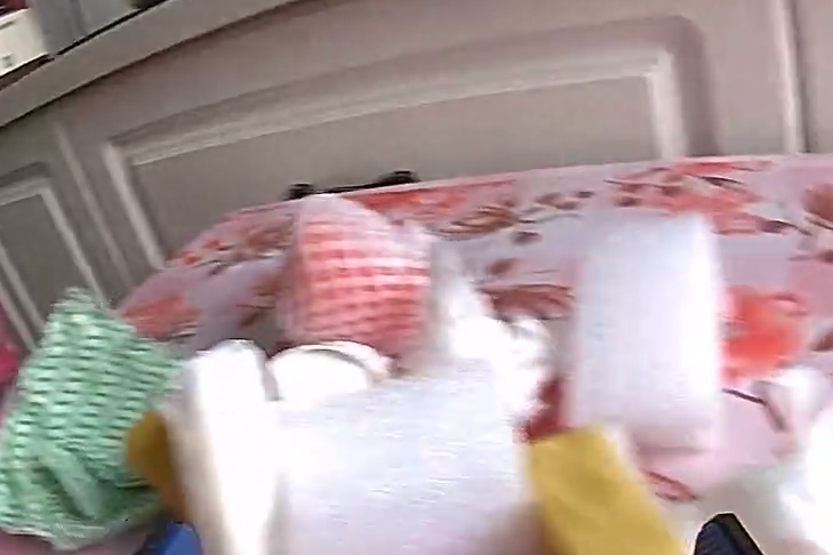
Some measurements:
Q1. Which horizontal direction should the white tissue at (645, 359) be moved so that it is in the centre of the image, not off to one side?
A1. left

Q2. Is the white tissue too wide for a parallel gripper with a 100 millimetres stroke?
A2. No.

